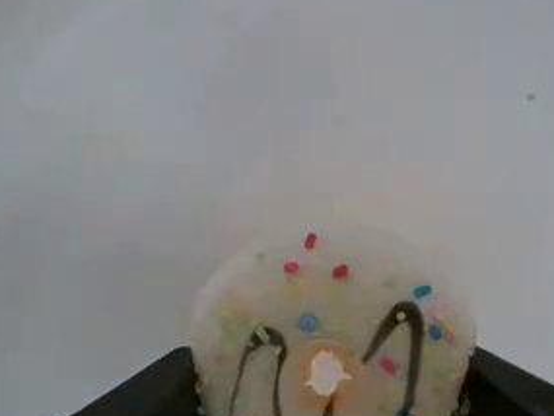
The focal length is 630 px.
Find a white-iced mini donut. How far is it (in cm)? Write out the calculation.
Location: (331, 333)
Endpoints: (195, 359), (458, 384)
Size in pixels = sqrt((458 - 195)^2 + (384 - 359)^2) = 264 px
Physical size: about 4.0 cm
Distance from the camera = focal length * physical size / size in pixels = 630 * 4.0 / 264 = 9.5 cm
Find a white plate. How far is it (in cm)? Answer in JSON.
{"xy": [547, 86], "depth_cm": 10.6}
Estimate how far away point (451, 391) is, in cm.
9.3
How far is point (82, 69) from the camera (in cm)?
10.5
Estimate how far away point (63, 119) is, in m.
0.109
